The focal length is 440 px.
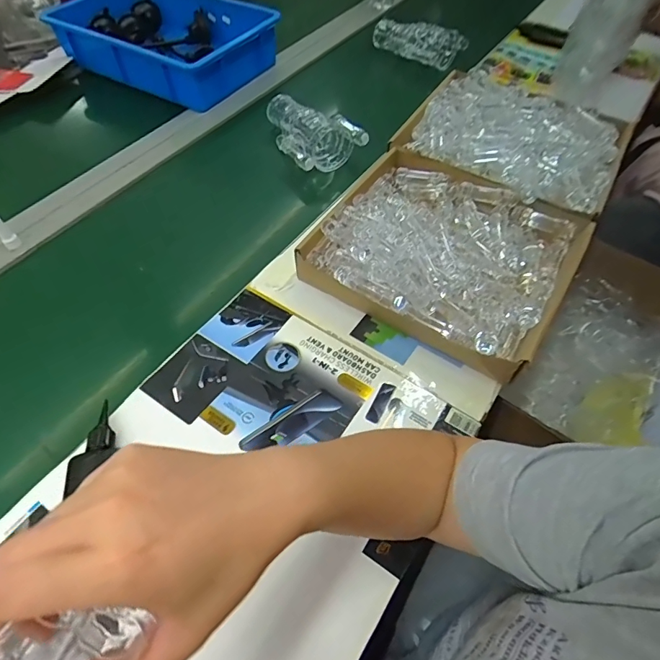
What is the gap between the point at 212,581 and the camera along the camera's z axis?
190 millimetres

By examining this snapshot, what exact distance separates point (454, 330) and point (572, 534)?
27.0 centimetres

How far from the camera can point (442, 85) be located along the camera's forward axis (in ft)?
2.616

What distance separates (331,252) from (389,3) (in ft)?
3.276

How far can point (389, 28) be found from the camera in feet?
3.349

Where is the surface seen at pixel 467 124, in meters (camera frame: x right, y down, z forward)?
(0.212, -0.317, 0.680)

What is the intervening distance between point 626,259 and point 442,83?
0.441 meters

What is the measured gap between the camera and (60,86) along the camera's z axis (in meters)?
0.929

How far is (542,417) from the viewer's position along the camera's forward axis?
0.700 m

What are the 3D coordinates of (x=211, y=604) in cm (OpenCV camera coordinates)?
(-5.1, 11.9, 19.0)

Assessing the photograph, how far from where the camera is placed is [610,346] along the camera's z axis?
74.2cm

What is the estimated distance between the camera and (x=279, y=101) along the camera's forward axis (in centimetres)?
78.7

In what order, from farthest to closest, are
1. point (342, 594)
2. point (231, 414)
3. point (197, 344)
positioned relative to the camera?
1. point (197, 344)
2. point (231, 414)
3. point (342, 594)

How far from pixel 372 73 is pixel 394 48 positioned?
0.092 m

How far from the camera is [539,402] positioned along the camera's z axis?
699 mm

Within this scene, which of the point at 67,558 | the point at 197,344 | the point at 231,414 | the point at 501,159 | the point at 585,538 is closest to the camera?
the point at 67,558

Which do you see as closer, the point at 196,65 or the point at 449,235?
the point at 449,235

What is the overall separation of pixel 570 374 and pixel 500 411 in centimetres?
24.5

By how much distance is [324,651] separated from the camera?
36.8 cm

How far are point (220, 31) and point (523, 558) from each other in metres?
1.132

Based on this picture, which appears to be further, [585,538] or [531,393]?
[531,393]

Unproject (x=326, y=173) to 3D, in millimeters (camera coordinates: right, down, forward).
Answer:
(-7, -266, 747)
